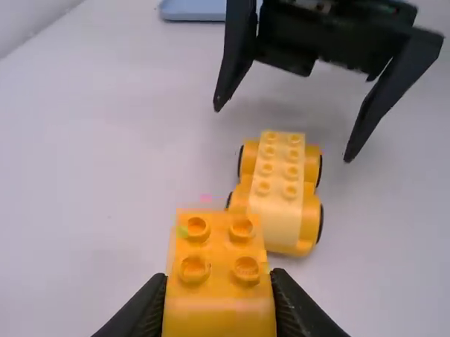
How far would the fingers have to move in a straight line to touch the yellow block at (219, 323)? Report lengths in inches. About 0.6 inches from the yellow block at (219, 323).
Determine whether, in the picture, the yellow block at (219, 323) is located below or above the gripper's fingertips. In the picture, the yellow block at (219, 323) is below the gripper's fingertips.
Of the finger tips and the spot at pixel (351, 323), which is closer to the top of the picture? The finger tips are nearer the top of the picture than the spot at pixel (351, 323).
